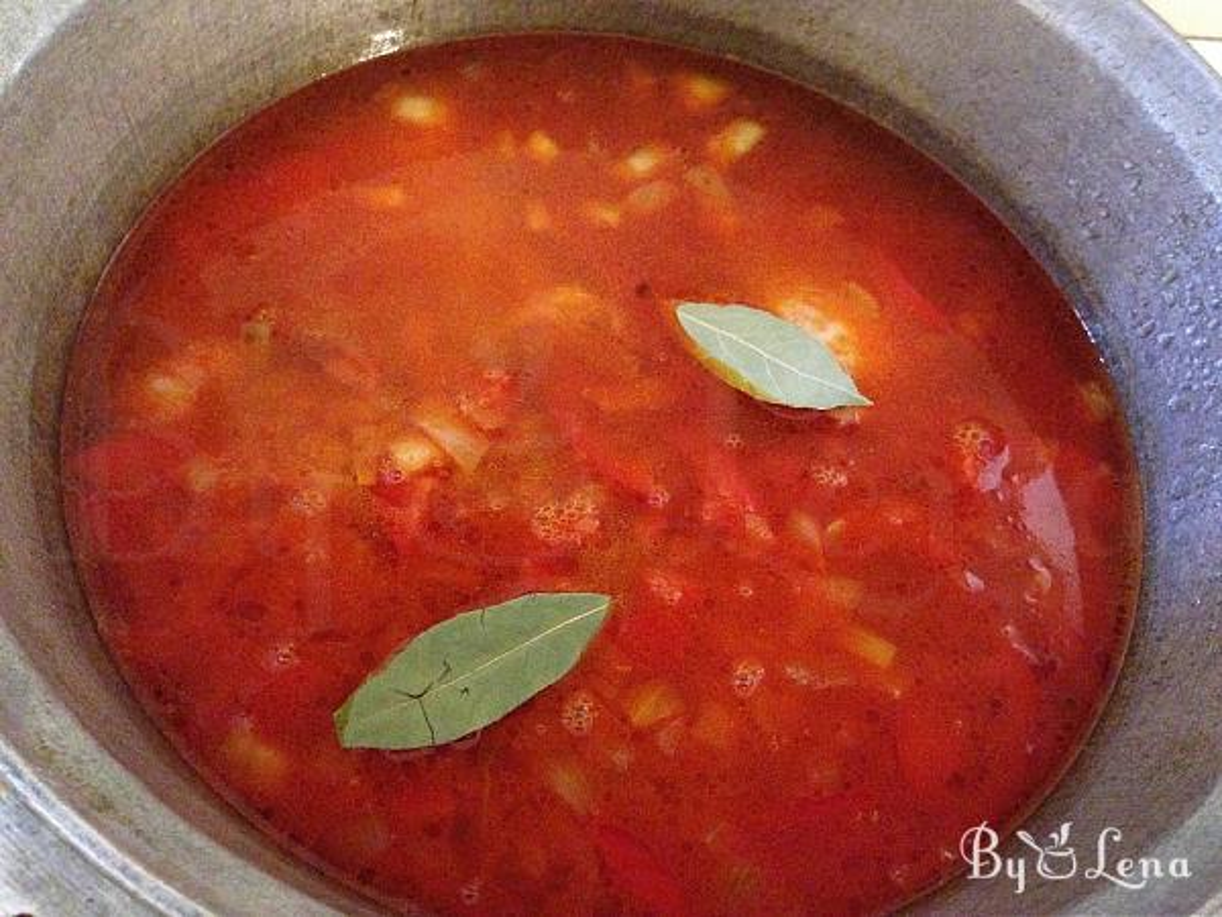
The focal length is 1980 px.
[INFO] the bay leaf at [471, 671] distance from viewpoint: 434 millimeters
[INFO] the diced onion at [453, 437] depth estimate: 469 millimeters
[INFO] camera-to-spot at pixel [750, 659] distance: 451 millimeters
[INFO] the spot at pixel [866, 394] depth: 488 millimeters
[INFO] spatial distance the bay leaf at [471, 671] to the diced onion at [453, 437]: 63 millimeters
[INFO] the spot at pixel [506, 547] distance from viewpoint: 458 millimeters
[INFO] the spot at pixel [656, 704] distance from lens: 446 millimeters
